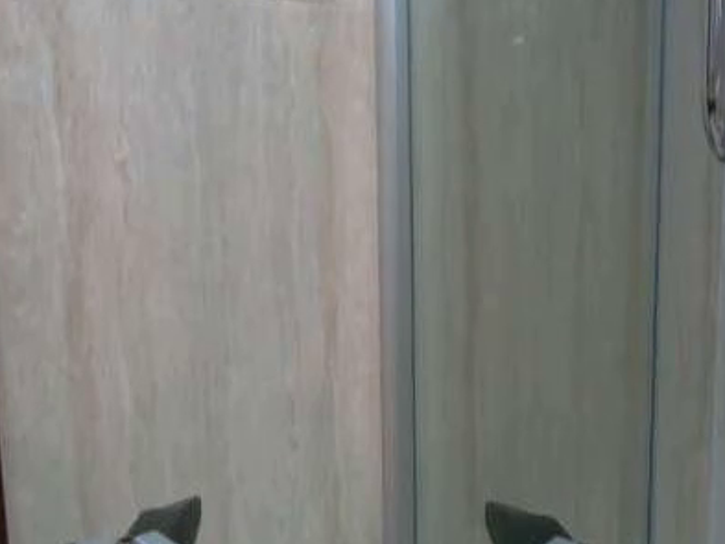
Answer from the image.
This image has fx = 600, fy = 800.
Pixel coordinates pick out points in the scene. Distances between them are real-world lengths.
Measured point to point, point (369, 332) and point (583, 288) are 0.31 metres apart.
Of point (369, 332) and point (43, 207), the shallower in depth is point (43, 207).
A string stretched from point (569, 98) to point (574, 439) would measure 0.25 metres.
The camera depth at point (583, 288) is 0.60 metres.
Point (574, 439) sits 0.61 metres from the camera.
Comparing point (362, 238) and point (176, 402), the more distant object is point (362, 238).
